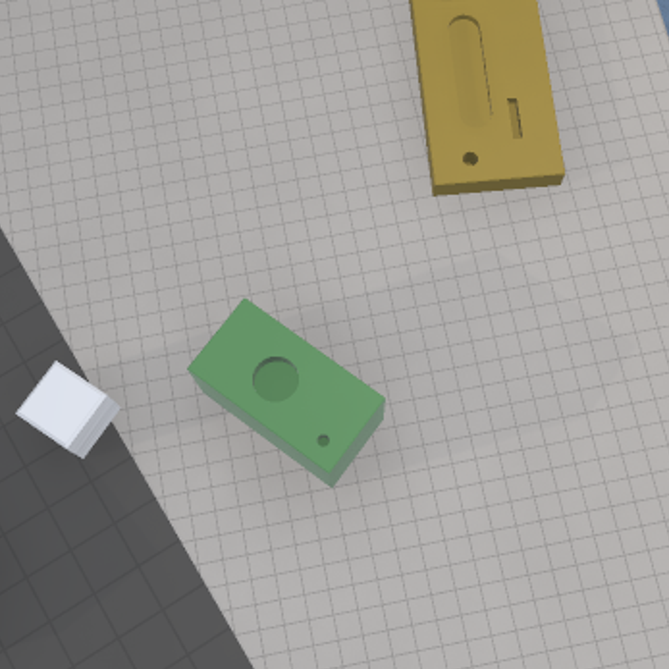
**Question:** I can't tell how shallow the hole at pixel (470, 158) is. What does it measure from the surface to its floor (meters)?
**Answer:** 0.01

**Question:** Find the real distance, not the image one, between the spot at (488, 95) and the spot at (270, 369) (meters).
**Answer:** 0.17

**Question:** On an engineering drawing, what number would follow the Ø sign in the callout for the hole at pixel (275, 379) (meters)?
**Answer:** 0.02

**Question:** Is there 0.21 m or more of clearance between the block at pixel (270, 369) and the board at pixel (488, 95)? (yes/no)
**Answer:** No

